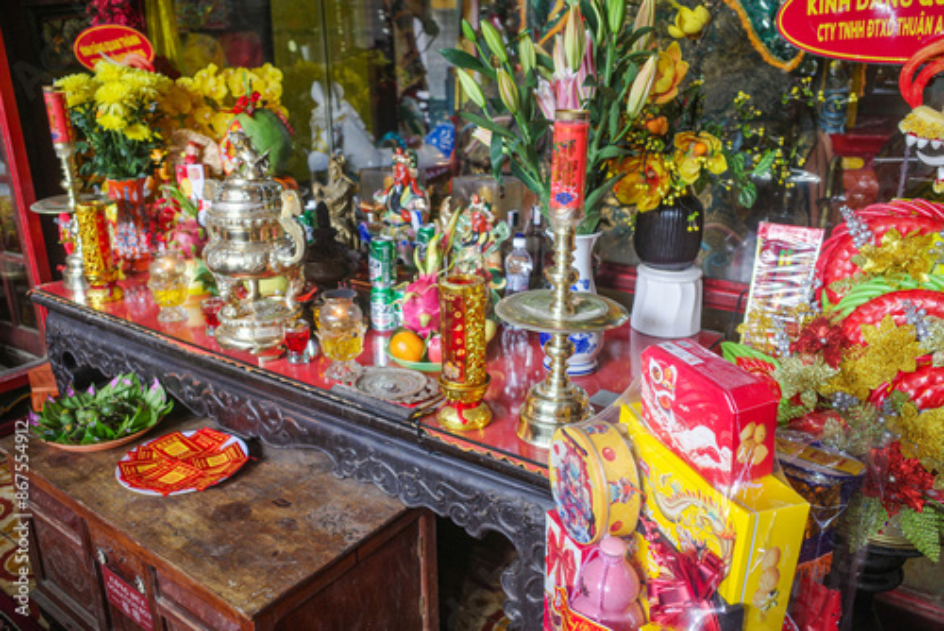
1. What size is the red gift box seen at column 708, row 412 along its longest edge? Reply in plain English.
That's around 0.21 meters.
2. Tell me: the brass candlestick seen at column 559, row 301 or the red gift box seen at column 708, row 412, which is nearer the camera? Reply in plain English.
That's the red gift box.
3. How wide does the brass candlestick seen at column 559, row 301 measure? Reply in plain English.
It's about 0.20 meters across.
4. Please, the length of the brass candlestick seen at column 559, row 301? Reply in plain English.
Best guess, 0.54 meters.
